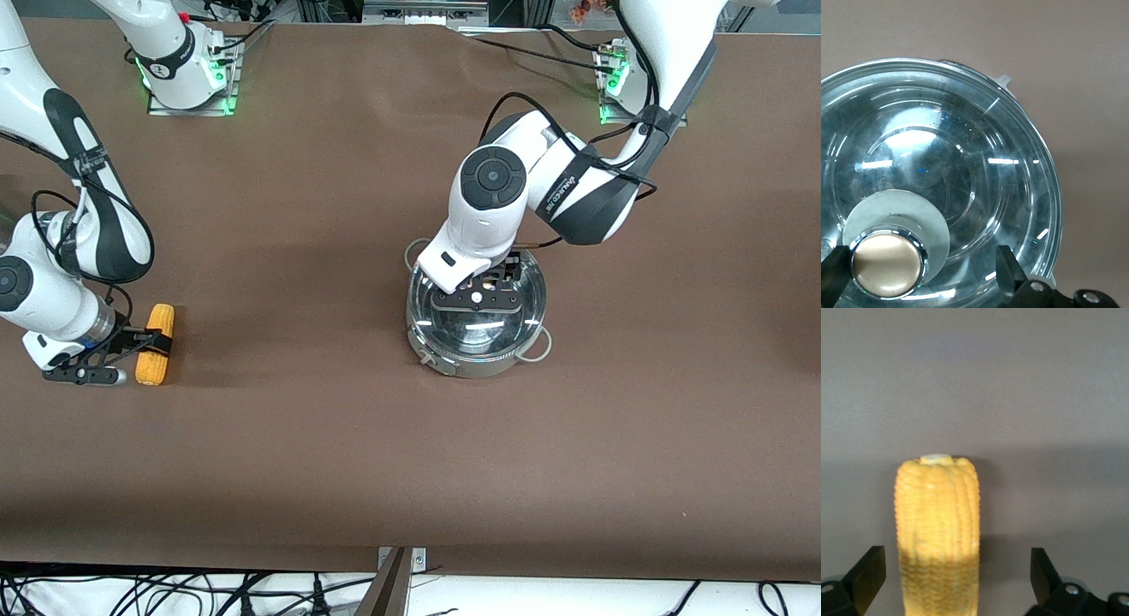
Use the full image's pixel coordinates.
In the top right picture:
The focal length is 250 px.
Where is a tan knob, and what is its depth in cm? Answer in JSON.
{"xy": [887, 263], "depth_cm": 13.4}
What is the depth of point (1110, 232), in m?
0.332
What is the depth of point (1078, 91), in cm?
30.6
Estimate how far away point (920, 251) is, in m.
0.135
